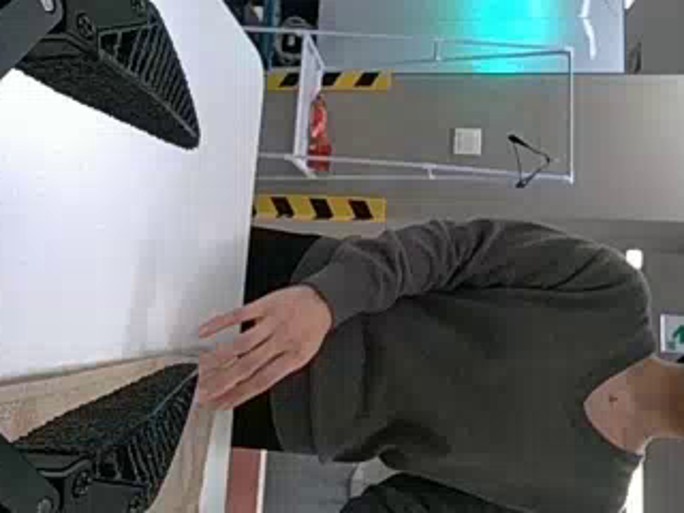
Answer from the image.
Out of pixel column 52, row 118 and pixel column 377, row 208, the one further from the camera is pixel column 377, row 208.
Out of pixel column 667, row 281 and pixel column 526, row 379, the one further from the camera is pixel column 667, row 281.
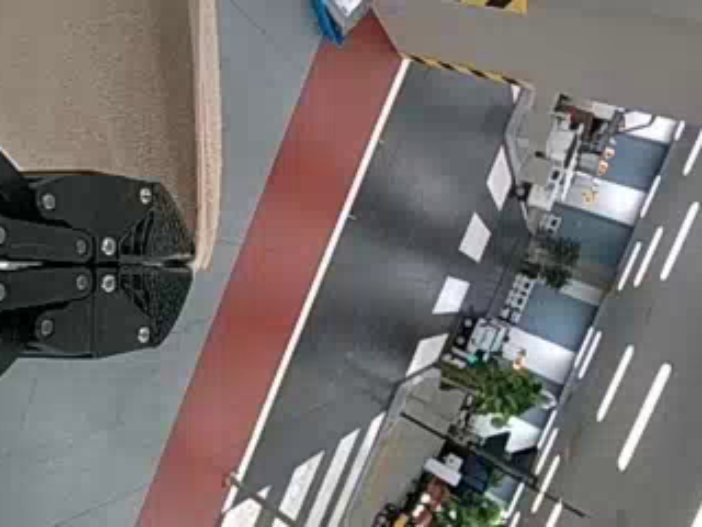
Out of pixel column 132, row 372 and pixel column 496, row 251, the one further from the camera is pixel column 496, row 251.
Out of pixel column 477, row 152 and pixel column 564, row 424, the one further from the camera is pixel column 564, row 424.
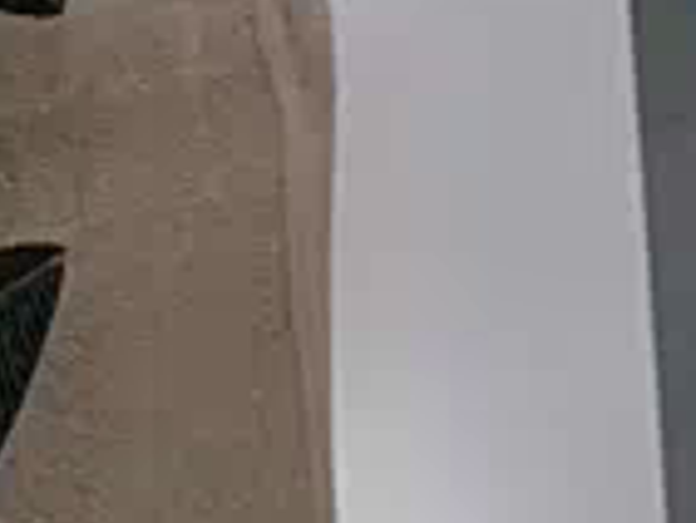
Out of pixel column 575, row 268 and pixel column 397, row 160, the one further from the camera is pixel column 575, row 268.
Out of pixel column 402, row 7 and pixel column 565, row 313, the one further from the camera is pixel column 565, row 313.
